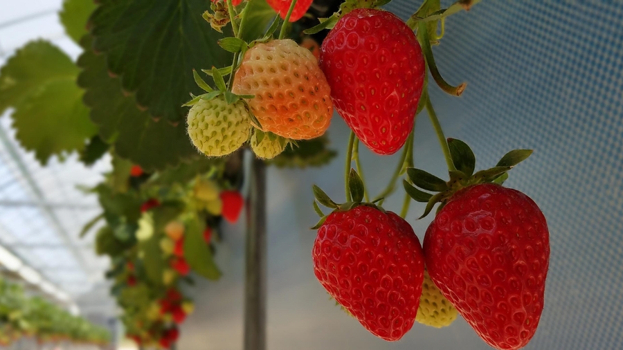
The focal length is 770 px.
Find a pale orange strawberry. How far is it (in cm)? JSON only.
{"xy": [285, 89], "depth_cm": 24.6}
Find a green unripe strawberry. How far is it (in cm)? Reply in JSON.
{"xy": [219, 126], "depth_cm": 23.9}
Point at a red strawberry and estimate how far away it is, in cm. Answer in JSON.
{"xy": [491, 261], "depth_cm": 25.0}
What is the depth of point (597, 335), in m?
0.365
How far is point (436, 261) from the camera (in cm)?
26.5
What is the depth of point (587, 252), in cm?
36.5
